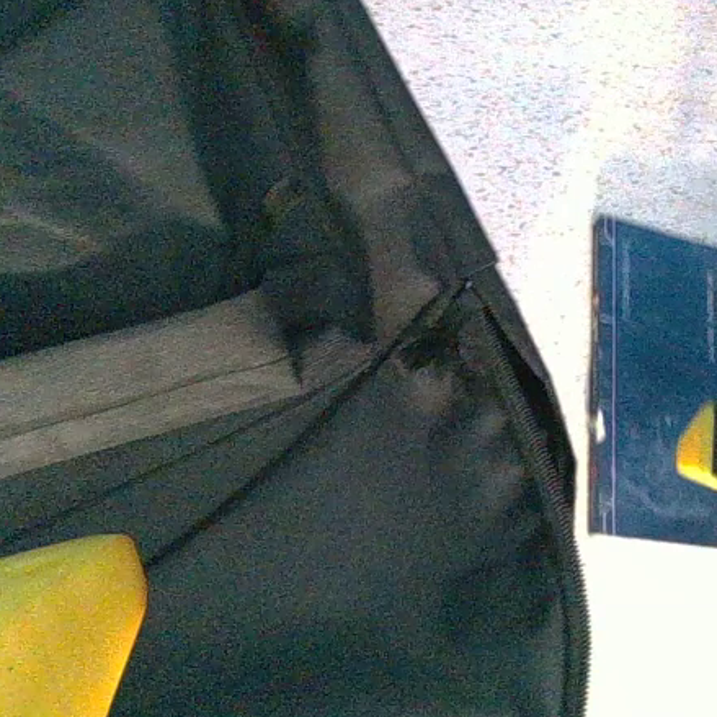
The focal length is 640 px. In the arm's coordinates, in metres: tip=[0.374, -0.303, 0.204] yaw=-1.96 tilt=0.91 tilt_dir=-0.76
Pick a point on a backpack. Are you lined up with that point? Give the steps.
Backpack: pixel (229, 342)
Spot straight below the gripper: (284, 576)
Offset right in the image ≈ -0.029 m
Offset up in the image ≈ 0.068 m
Image right, in the arm's axes = (cos(yaw), sin(yaw)) = (cos(-1.96), sin(-1.96)) = (-0.379, -0.925)
Image up, in the arm's axes = (-sin(yaw), cos(yaw)) = (0.925, -0.379)
Move = offset right × image right + offset up × image up = -0.029 × (-0.379, -0.925) + 0.068 × (0.925, -0.379) = (0.074, 0.001) m
New position = tip + move = (0.374, -0.303) + (0.074, 0.001) = (0.448, -0.302) m
Length of the move = √(0.074² + 0.001²) = 0.074 m
Lined up (within 0.02 m)? 0.074 ≥ 0.02, so no
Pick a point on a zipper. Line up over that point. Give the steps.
Zipper: pixel (538, 458)
Spot straight below the gripper: (284, 576)
Offset right in the image ≈ 0.092 m
Offset up in the image ≈ 0.045 m
Image right, in the arm's axes = (cos(yaw), sin(yaw)) = (cos(-1.96), sin(-1.96)) = (-0.379, -0.925)
Image up, in the arm's axes = (-sin(yaw), cos(yaw)) = (0.925, -0.379)
Move = offset right × image right + offset up × image up = 0.092 × (-0.379, -0.925) + 0.045 × (0.925, -0.379) = (0.007, -0.102) m
New position = tip + move = (0.374, -0.303) + (0.007, -0.102) = (0.381, -0.405) m
Length of the move = √(0.007² + (-0.102)²) = 0.102 m
Lined up already (within 0.02 m)? 0.102 ≥ 0.02, so no
